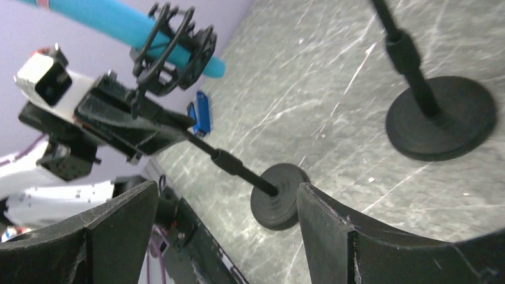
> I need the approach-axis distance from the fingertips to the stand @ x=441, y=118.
150 millimeters.
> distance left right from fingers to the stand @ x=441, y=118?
Right by 236 millimeters.
